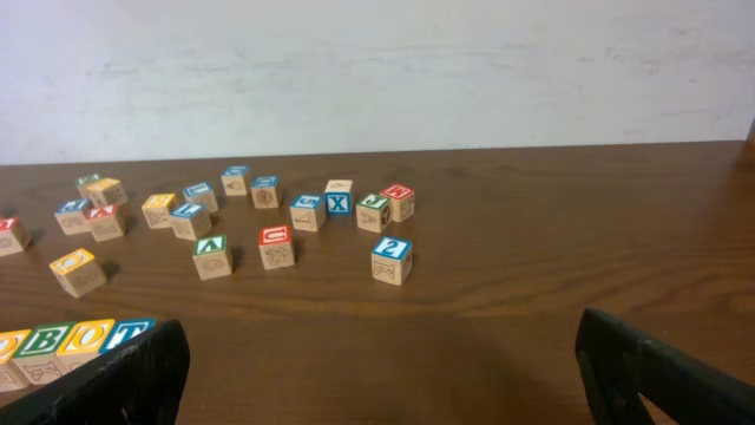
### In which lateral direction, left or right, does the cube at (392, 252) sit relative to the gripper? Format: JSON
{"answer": "right"}

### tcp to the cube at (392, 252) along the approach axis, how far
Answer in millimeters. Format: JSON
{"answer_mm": 227}

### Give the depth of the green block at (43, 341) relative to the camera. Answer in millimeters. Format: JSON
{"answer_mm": 276}

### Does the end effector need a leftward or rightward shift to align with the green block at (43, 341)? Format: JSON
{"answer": "left"}

